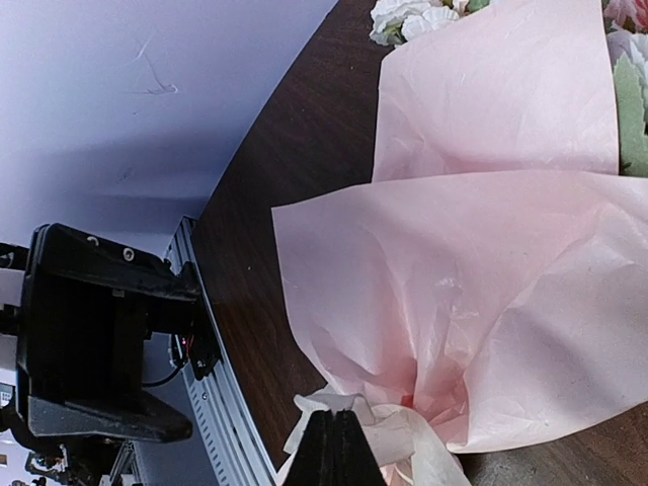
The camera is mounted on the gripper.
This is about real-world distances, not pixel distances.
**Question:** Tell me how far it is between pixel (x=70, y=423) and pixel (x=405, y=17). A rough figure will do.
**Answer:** 35 cm.

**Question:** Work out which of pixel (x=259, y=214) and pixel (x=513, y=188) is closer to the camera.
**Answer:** Pixel (x=513, y=188).

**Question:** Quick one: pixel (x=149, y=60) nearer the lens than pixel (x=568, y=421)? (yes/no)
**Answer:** No.

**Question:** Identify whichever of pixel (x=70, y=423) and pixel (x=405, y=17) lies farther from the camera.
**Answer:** Pixel (x=405, y=17).

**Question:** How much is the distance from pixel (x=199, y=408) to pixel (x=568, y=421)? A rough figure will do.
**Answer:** 47 cm.

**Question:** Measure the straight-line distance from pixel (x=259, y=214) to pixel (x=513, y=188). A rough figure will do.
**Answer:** 35 cm.

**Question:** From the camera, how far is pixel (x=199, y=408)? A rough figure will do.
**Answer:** 43 cm.

